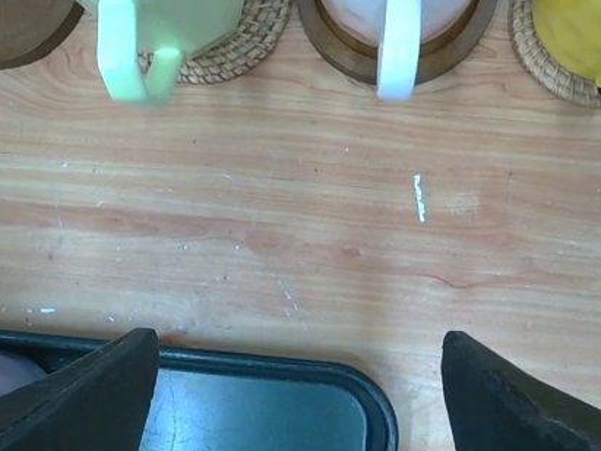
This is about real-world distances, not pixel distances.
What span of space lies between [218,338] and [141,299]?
5.0 centimetres

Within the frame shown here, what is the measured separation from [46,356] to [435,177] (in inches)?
9.34

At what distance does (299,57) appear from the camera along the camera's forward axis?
1.069 feet

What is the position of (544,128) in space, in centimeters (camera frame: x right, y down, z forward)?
(13.3, -5.3, 30.9)

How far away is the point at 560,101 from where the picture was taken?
1.015 ft

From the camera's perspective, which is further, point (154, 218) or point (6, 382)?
point (154, 218)

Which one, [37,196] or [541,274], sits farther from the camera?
[37,196]

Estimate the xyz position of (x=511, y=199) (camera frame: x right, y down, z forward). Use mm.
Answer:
(115, -14, 307)

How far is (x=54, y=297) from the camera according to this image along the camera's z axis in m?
0.327

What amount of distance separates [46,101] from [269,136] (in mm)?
132

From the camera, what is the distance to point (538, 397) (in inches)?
3.69

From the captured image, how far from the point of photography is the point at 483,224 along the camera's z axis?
0.308 metres

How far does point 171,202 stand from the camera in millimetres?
325

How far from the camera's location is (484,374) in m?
0.110

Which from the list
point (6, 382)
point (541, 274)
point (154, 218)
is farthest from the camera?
point (154, 218)

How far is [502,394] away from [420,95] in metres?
0.244

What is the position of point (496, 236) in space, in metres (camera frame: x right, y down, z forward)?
(0.107, 0.006, 0.306)

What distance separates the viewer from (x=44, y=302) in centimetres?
32.7

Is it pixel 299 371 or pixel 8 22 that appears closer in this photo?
pixel 299 371

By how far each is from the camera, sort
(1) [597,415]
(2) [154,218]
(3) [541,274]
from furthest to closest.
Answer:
1. (2) [154,218]
2. (3) [541,274]
3. (1) [597,415]

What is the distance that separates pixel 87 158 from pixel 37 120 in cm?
3.7

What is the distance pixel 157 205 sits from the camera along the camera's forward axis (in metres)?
0.326

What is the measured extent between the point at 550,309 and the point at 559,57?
5.17 inches
